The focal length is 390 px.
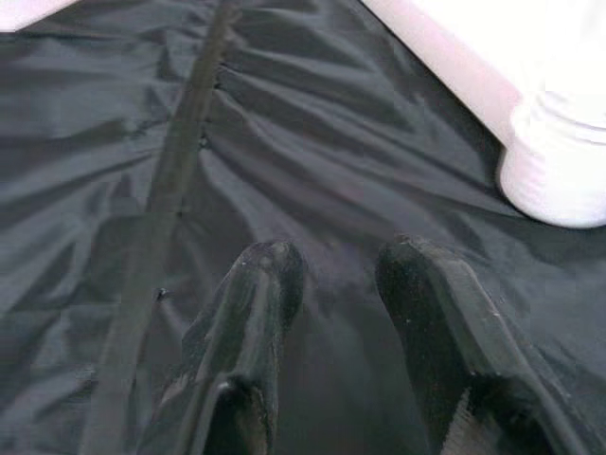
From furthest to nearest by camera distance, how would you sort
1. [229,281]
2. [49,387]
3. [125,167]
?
1. [125,167]
2. [49,387]
3. [229,281]

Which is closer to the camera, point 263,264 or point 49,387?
point 263,264

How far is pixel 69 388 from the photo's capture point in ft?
0.49

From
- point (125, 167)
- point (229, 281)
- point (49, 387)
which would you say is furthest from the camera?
point (125, 167)

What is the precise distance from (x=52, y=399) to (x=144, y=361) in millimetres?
36

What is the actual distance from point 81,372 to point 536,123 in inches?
7.98

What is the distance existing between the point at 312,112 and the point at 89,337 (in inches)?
6.63

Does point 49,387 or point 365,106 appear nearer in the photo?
point 49,387

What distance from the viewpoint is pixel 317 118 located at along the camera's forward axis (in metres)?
0.23

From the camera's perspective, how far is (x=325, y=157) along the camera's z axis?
0.697 feet

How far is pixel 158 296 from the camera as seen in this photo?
0.17 m

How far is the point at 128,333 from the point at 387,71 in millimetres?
215

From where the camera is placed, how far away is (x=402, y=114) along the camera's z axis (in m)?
0.23

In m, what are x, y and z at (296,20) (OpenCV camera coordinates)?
(-0.007, -0.161, 0.301)

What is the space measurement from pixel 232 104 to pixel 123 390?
172 millimetres

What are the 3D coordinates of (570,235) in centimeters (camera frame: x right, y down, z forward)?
(11.2, 0.3, 16.4)

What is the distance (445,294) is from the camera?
0.07 meters

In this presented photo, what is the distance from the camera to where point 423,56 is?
25.4cm

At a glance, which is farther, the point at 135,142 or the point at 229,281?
the point at 135,142

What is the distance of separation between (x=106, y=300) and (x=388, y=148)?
15.8cm

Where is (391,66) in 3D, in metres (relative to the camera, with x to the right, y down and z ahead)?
(0.057, -0.107, 0.257)

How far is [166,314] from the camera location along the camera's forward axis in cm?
16.3

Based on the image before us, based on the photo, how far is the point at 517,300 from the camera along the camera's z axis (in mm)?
149
